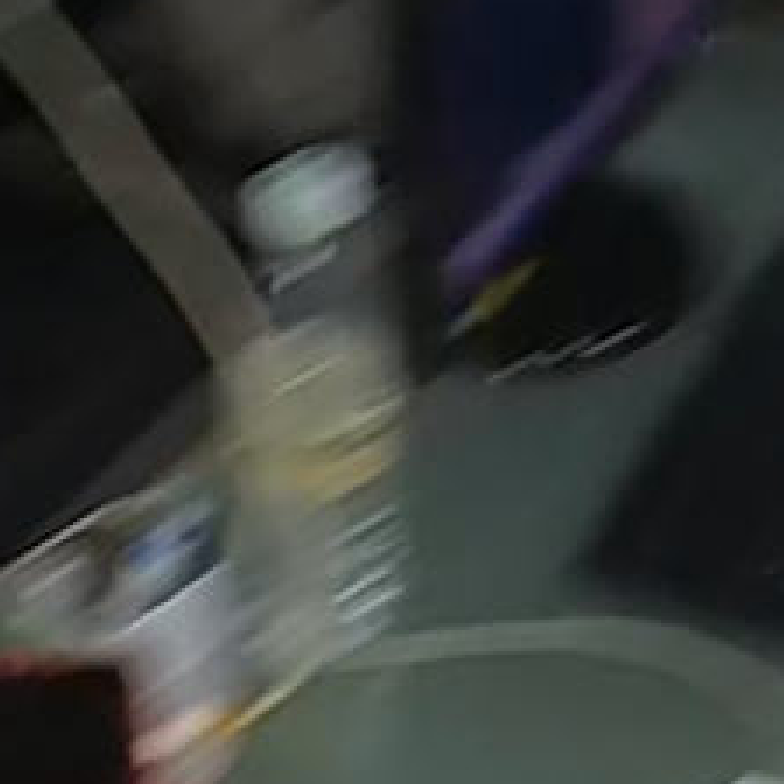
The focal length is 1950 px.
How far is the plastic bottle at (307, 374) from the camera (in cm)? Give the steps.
Edge pixels: (303, 145), (334, 657)
Physical size ≈ 21.2 cm
Apparent size = √((334 − 303)² + (657 − 145)²) = 513 px
Distance = focal length × physical size ÷ apparent size = 1950 × 21.2 ÷ 513 = 80.6 cm
